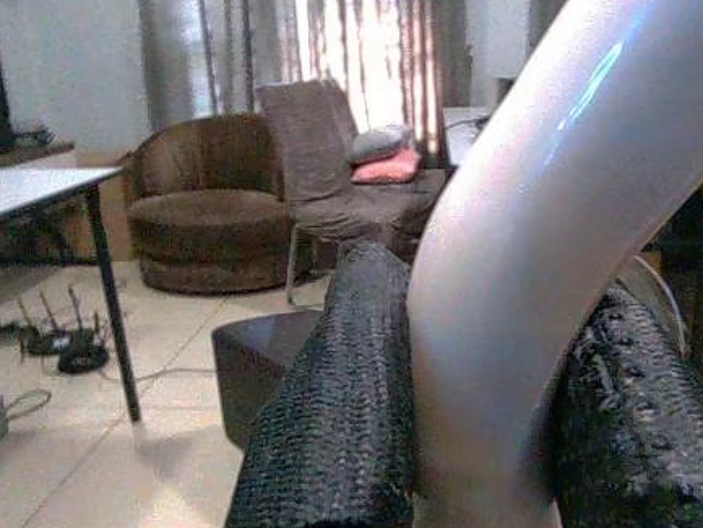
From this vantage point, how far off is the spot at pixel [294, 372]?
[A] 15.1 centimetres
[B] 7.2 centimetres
B
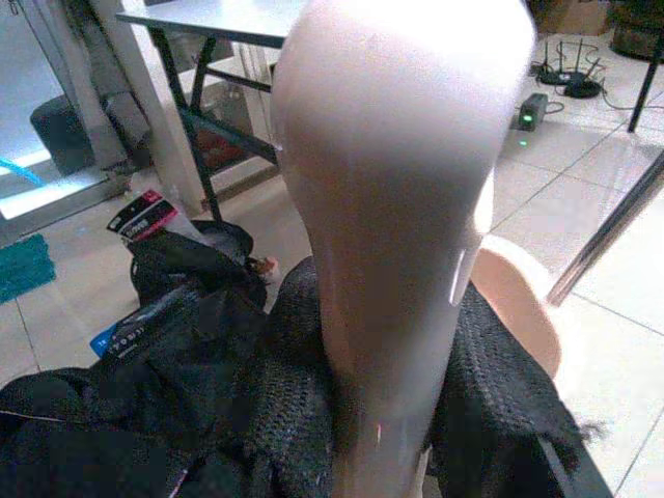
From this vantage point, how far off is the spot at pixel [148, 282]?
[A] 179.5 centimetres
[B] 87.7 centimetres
B
